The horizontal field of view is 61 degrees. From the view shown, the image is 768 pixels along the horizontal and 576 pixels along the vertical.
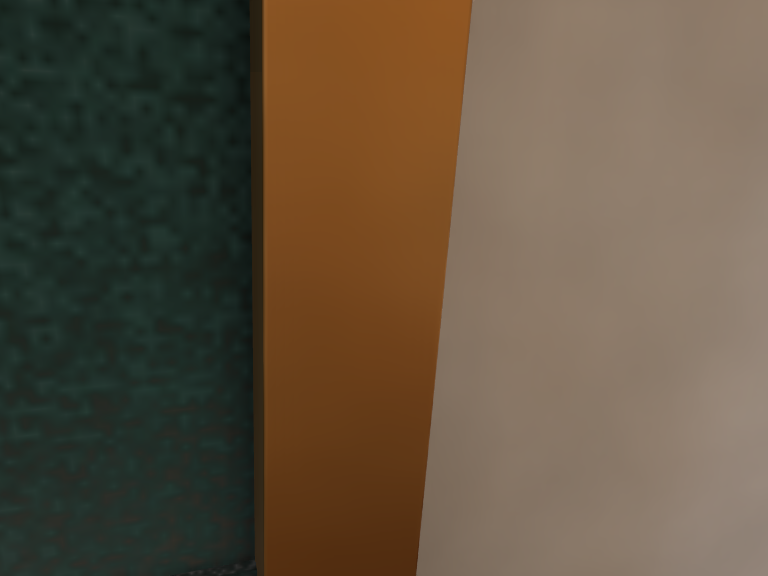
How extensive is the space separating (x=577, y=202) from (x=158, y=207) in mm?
392

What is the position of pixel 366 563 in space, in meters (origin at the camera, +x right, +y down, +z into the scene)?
(-0.009, 0.138, 0.329)

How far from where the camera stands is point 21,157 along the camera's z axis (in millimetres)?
244

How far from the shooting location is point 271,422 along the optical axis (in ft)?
0.929

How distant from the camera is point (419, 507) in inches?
12.90

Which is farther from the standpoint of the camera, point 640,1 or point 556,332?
point 556,332

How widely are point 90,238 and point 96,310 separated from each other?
3.1cm

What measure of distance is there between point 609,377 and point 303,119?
0.496 m

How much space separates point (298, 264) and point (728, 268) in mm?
535

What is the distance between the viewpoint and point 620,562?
0.750 m

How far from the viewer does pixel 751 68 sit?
57.1 centimetres

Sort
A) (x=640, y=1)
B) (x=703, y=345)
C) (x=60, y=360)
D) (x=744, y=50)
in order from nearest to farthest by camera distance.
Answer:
(x=60, y=360) < (x=640, y=1) < (x=744, y=50) < (x=703, y=345)

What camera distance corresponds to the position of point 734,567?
2.720 ft

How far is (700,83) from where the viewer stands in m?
0.559

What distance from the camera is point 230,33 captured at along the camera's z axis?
0.827 feet

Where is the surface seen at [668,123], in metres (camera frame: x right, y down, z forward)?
(0.244, -0.141, 0.562)

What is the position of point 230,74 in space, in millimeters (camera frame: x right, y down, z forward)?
(-60, -84, 257)

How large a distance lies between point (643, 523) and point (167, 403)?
2.059 feet

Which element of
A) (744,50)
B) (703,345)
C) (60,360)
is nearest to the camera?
(60,360)

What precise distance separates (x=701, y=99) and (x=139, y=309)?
1.653 feet

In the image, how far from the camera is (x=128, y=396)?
0.290 metres

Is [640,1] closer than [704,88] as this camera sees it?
Yes

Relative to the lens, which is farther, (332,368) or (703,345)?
(703,345)
